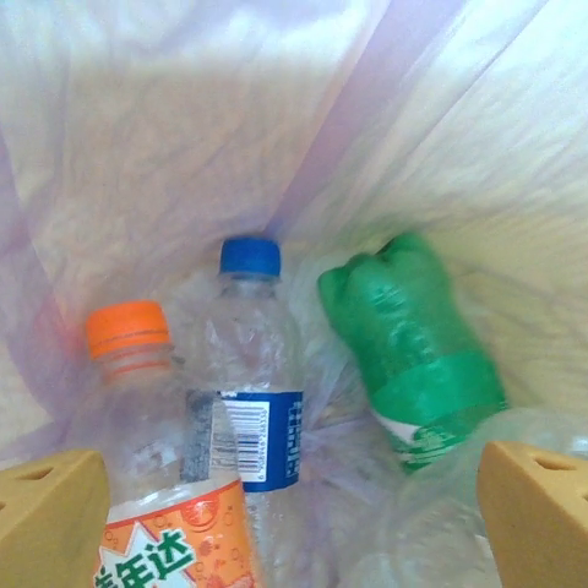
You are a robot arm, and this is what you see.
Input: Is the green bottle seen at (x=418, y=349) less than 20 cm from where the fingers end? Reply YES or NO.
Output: YES
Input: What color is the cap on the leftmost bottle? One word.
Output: Orange
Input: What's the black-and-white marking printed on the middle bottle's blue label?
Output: a barcode
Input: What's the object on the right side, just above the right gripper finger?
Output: a green plastic bottle
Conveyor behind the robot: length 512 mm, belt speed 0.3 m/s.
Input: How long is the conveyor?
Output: 512 mm
